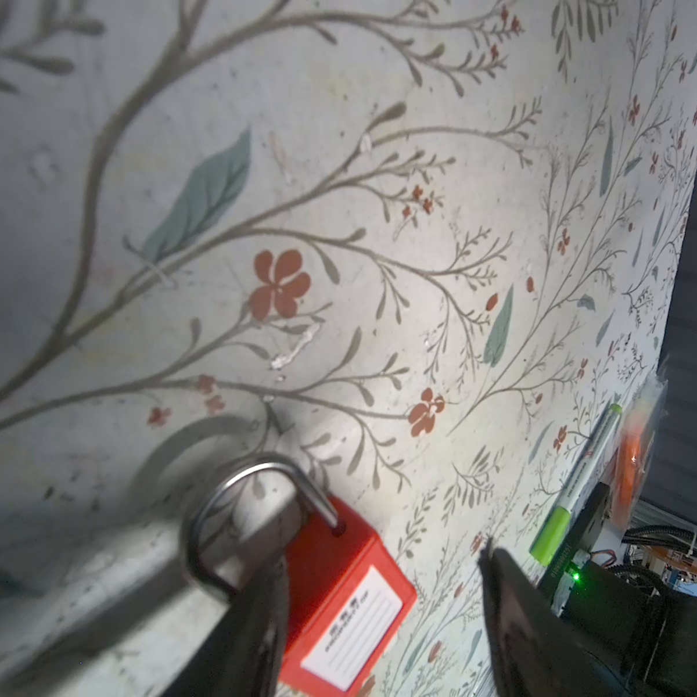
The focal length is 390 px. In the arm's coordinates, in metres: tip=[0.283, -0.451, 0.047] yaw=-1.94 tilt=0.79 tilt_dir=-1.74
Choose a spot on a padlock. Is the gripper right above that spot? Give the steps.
Padlock: at (352, 596)
Going straight down, the gripper lands at: (341, 539)
Gap right in the image ~ 0.000 m
Gap up in the image ~ -0.015 m
Image right, in the arm's axes = (cos(yaw), sin(yaw)) = (cos(-1.94), sin(-1.94)) = (-0.361, -0.933)
Image up, in the arm's axes = (-sin(yaw), cos(yaw)) = (0.933, -0.361)
Move = gap right * image right + gap up * image up = 0.000 * (-0.361, -0.933) + (-0.015) * (0.933, -0.361) = (-0.014, 0.005) m
New position = tip + move = (0.283, -0.451) + (-0.014, 0.005) = (0.269, -0.446) m
Distance to move = sqrt((-0.014)**2 + 0.005**2) = 0.015 m
Lined up (within 0.02 m)? 0.015 < 0.02, so yes
